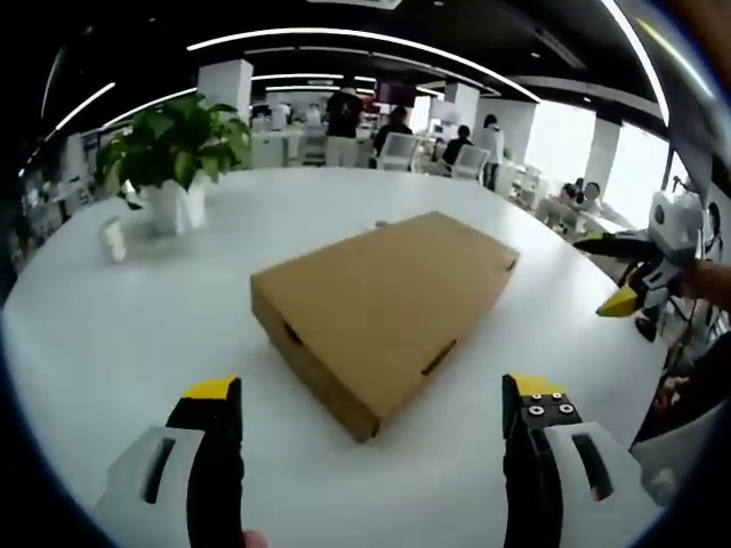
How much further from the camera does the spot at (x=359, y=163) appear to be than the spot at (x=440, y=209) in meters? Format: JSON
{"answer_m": 2.09}
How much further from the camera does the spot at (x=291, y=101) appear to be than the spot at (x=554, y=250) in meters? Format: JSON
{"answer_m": 4.54}
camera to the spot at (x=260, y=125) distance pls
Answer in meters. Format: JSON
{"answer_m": 3.97}
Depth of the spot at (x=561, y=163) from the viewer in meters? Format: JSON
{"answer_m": 3.46}
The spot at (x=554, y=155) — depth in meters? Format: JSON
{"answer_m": 3.56}
